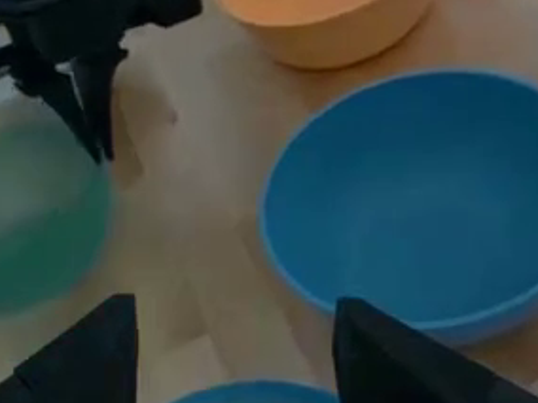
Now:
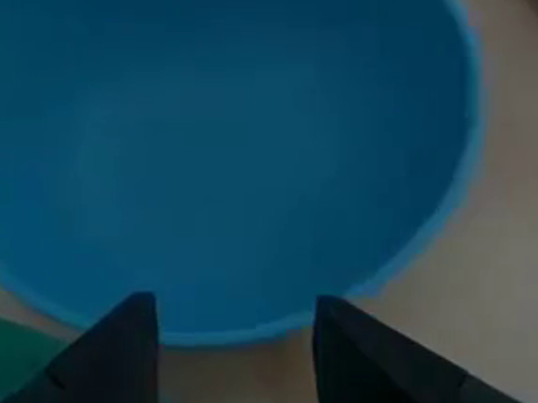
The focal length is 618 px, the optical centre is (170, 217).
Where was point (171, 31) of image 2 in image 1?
[414, 134]
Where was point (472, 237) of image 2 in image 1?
out of view
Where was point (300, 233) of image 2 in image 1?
[517, 250]
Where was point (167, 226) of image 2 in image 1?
[422, 253]
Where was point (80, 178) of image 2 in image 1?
[361, 228]
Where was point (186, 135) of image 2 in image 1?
[430, 198]
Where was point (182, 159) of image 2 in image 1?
[429, 213]
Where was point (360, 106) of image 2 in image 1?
out of view
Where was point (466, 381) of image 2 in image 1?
on the gripper
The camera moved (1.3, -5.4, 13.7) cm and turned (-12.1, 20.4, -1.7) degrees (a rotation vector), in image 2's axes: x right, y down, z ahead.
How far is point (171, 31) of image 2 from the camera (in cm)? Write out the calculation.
Same point in image 1: (414, 134)
Lens distortion: small
Corrected for the turn = (414, 134) rotated by (12.1, -20.4, 1.7) degrees = (192, 9)
Parallax in y = 9 - 31 = -22 px
Pixels from centre = 9 - 217 = -208 px
Depth = (focal length · move down - pixels from centre · move ahead) / parallax = (618 · (-5.4) - (-208) · 13.7) / (-22) = (-3337.2 - (-2849.6)) / (-22) = -487.6 / (-22) = 22.2 cm
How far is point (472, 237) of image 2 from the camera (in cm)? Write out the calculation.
Same point in image 1: out of view, so can't triangulate
Depth by eye ≈ 21.1 cm
